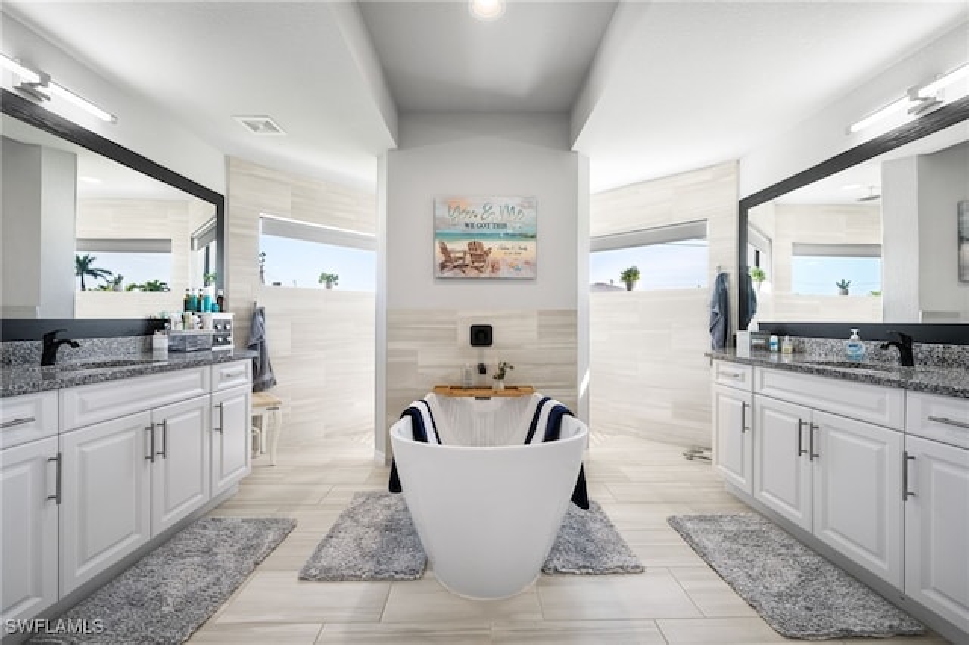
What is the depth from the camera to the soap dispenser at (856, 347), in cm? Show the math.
Opposite edges: (855, 328), (855, 362)
True span parallel to the image plane ≈ 19.4 cm
Span in the image = 362 − 328 = 34 px
Focal length ≈ 420 px
Distance = focal length × true span / span in the image = 420 × 19.4 / 34 = 239.6 cm
